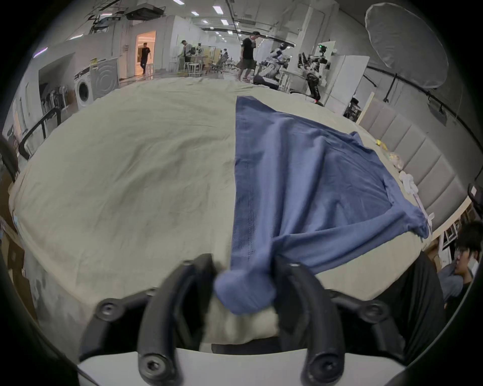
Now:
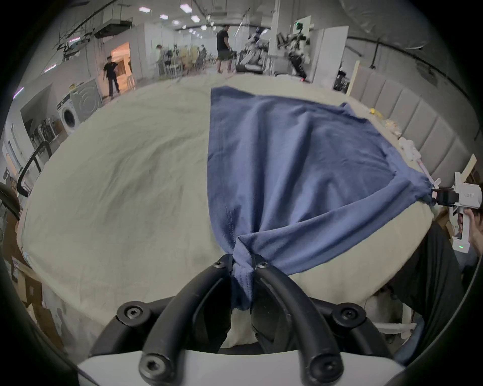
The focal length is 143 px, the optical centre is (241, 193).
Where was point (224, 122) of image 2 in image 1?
[249, 131]
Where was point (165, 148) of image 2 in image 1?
[191, 144]
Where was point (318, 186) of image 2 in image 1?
[328, 204]
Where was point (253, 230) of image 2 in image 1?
[273, 234]
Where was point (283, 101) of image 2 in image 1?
[300, 121]
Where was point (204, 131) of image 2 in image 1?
[230, 136]
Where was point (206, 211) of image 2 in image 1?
[233, 212]
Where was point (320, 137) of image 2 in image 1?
[331, 161]
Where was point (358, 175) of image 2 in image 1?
[360, 201]
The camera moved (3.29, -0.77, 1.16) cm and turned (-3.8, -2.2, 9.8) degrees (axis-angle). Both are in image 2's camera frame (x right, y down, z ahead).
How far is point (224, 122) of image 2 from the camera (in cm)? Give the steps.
In image 1: (249, 131)
Lens distortion: too large to triangulate
Depth by eye ≈ 23.4 cm
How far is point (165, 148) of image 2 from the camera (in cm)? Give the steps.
In image 1: (191, 144)
Lens distortion: too large to triangulate
Depth by eye ≈ 19.0 cm
